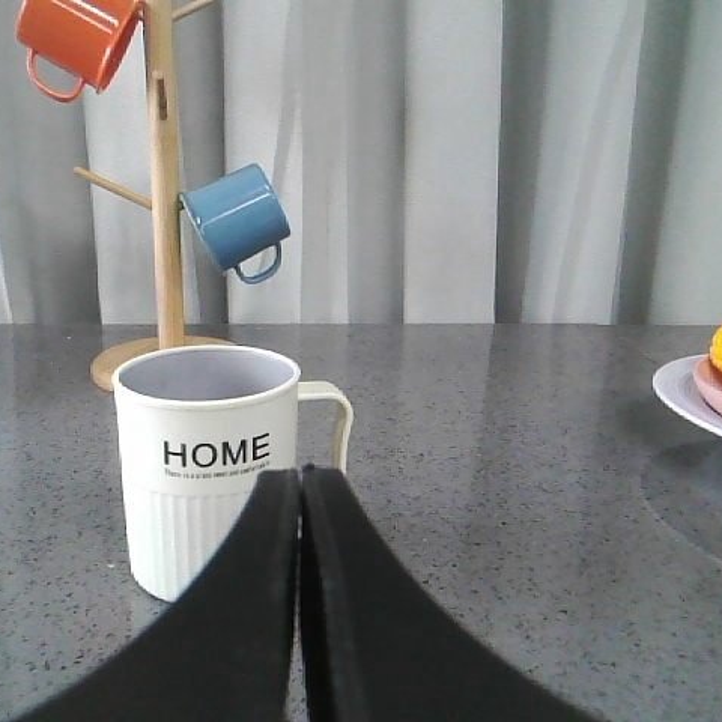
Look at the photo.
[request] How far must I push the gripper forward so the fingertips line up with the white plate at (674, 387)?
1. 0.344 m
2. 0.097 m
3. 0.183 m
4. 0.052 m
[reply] 1.
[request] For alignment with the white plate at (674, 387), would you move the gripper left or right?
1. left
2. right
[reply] 2.
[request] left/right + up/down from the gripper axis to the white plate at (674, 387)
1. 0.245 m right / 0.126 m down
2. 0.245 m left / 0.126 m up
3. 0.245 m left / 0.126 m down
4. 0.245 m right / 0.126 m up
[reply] 1.
